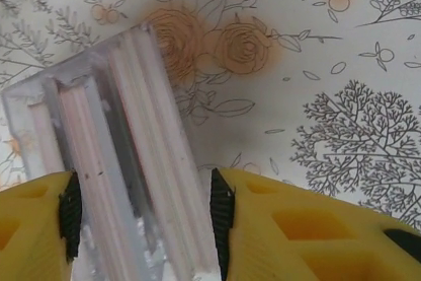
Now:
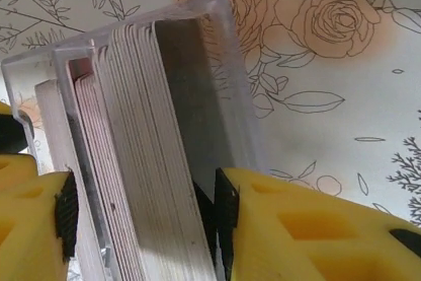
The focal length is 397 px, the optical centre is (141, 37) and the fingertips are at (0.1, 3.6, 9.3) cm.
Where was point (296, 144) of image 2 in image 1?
[226, 141]
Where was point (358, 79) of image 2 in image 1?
[262, 87]
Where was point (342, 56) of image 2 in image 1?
[249, 72]
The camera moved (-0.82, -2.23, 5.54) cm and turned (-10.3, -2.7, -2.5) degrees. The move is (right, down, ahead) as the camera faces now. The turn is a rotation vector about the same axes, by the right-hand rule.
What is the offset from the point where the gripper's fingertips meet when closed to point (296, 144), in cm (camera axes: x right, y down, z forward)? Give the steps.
Same point in image 1: (226, 141)
Lens distortion: small
Without the rotation = (226, 141) rotated by (10.3, 2.7, 2.5) degrees = (240, 72)
Shift in y = 72 - 144 = -72 px
Pixels from centre = 72 - 37 = 35 px
Depth = (focal length * move down - pixels from centre * move ahead) / shift = (397 * (-2.23) - 35 * 5.54) / (-72) = (-885.31 - 193.9) / (-72) = -1079.21 / (-72) = 15.0 cm
Right of the camera = (x - centre x) * depth / focal length = (296 - 141) * 15.0 / 397 = 5.9 cm
Down from the camera = (y - centre y) * depth / focal length = (144 - 37) * 15.0 / 397 = 4.0 cm
Offset = (right, down, depth) - fingertips = (5.9, 4.0, 15.0) - (0.1, 3.6, 9.3) = (5.8, 0.4, 5.7) cm
Between the fingers? no
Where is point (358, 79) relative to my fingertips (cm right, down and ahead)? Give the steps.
Same point in image 1: (262, 87)
Lens distortion: small
Without the rotation = (262, 87) rotated by (10.3, 2.7, 2.5) degrees = (281, 21)
Shift in x = 281 - 358 = -77 px
Pixels from centre = 281 - 141 = 140 px
Depth = (focal length * move right - pixels from centre * move ahead) / shift = (397 * (-0.82) - 140 * 5.54) / (-77) = (-325.54 - 775.6) / (-77) = -1101.14 / (-77) = 14.3 cm
Right of the camera = (x - centre x) * depth / focal length = (358 - 141) * 14.3 / 397 = 7.8 cm
Down from the camera = (y - centre y) * depth / focal length = (79 - 37) * 14.3 / 397 = 1.5 cm
Offset = (right, down, depth) - fingertips = (7.8, 1.5, 14.3) - (0.1, 3.6, 9.3) = (7.7, -2.1, 5.0) cm
Between the fingers? no
